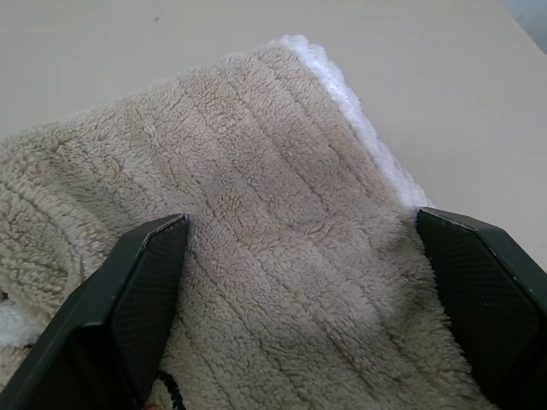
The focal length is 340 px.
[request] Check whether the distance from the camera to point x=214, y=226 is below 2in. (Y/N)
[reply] N
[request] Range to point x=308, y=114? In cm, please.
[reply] 11.5
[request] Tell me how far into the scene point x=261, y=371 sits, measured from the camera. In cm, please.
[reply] 7.8
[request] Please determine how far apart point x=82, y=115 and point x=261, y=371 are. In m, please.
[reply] 0.091
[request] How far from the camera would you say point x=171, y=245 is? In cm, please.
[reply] 8.1
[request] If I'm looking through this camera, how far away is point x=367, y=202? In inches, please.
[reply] 4.2
